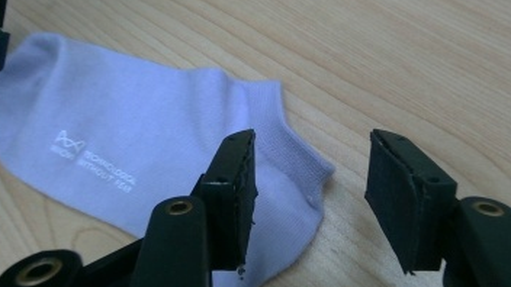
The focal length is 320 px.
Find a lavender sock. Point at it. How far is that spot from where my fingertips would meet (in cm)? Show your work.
Where the fingertips would meet: at (310, 152), depth ≈ 11.2 cm
Lavender sock: at (124, 141), depth ≈ 14.8 cm
Forward = object depth - fingertip depth = 14.8 - 11.2 = 3.6 cm
Right of the fingertips ≈ -8.5 cm
Down from the fingertips ≈ -0.3 cm
Total distance = √(forward² + right² + down²) = √(3.6² + (-8.5)² + (-0.3)²) = 9.2 cm
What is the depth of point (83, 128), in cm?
14.5
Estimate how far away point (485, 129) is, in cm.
13.9
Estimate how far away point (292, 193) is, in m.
0.127
